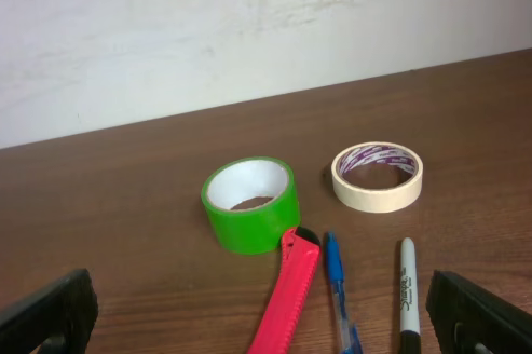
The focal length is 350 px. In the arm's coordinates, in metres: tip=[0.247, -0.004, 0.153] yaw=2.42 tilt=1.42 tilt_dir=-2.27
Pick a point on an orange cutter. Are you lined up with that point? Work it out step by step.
Orange cutter: pixel (287, 300)
Spot straight below the gripper: below the picture
Offset right in the picture: about -0.013 m
Offset up in the picture: about 0.104 m
Picture right, in the arm's axes = (cos(yaw), sin(yaw)) = (cos(2.42), sin(2.42)) = (-0.751, 0.661)
Picture up, in the arm's axes = (-sin(yaw), cos(yaw)) = (-0.661, -0.751)
Move = offset right * picture right + offset up * picture up = -0.013 * (-0.751, 0.661) + 0.104 * (-0.661, -0.751) = (-0.059, -0.087) m
New position = tip + move = (0.247, -0.004) + (-0.059, -0.087) = (0.188, -0.091) m
Distance to move = sqrt((-0.059)^2 + (-0.087)^2) = 0.105 m
Lined up (within 0.02 m)? 0.105 >= 0.02, so no
